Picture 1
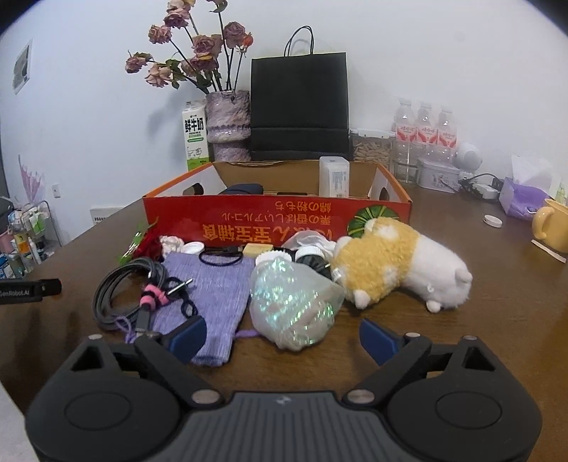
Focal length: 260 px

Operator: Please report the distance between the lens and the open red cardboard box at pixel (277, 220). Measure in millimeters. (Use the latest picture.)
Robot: In camera coordinates, the open red cardboard box at pixel (277, 220) has a depth of 295 mm.
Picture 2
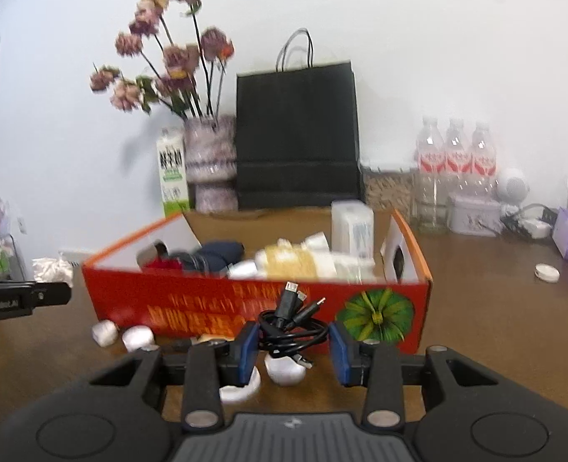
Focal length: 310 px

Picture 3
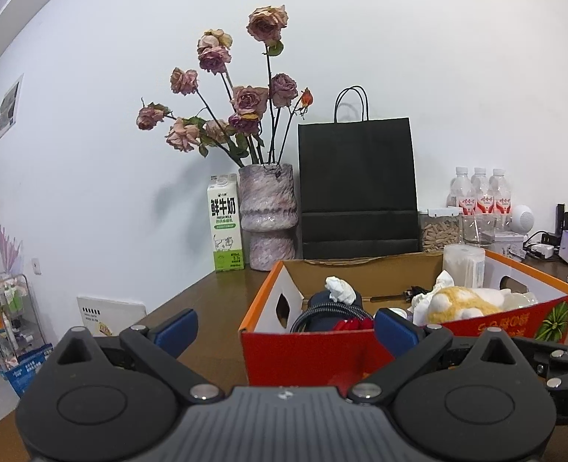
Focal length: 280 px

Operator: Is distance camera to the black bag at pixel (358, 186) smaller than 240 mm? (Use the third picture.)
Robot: no
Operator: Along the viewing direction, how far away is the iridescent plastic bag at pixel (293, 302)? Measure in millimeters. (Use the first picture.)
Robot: Relative to the camera, the iridescent plastic bag at pixel (293, 302) sits at a depth of 162 mm.
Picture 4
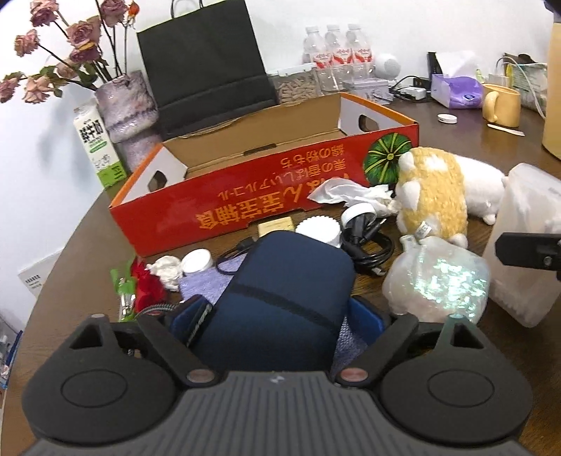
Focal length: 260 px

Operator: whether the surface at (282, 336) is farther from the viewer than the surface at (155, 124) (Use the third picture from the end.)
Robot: no
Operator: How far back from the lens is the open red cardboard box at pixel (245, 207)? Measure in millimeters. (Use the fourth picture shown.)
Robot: Along the camera's viewing axis, the open red cardboard box at pixel (245, 207) is 253 mm out.
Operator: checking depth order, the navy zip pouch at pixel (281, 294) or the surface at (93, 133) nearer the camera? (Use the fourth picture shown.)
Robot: Depth-wise, of the navy zip pouch at pixel (281, 294) and the surface at (93, 133), the nearer is the navy zip pouch at pixel (281, 294).
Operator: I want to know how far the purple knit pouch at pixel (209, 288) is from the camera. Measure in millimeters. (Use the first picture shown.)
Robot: The z-distance from the camera to the purple knit pouch at pixel (209, 288) is 250 mm.
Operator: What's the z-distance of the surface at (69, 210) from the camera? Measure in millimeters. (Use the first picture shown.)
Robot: Along the camera's viewing axis, the surface at (69, 210) is 1191 mm out.
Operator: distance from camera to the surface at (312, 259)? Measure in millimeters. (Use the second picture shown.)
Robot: Relative to the camera, the surface at (312, 259) sits at a depth of 304 mm.
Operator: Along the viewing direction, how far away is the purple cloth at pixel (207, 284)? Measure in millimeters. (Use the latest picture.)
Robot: The camera sees the purple cloth at pixel (207, 284) at a depth of 200 mm.
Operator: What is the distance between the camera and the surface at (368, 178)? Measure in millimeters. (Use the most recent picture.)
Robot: The camera is separated from the surface at (368, 178) by 252 mm.
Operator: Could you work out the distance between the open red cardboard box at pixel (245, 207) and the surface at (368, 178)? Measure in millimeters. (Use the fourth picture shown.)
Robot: The distance of the open red cardboard box at pixel (245, 207) from the surface at (368, 178) is about 127 mm.
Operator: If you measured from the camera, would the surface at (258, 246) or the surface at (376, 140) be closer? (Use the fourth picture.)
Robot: Between the surface at (258, 246) and the surface at (376, 140), the one that comes first in depth is the surface at (258, 246).
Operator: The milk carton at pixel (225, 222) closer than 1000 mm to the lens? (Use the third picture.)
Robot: yes
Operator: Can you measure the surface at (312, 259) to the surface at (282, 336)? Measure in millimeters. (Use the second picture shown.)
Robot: From the surface at (312, 259) to the surface at (282, 336) it is 170 mm.
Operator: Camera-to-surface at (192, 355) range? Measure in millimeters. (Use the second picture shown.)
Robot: The distance between the lens and the surface at (192, 355) is 84 mm.
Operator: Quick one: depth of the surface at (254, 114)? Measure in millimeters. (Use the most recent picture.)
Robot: The camera sees the surface at (254, 114) at a depth of 401 mm.
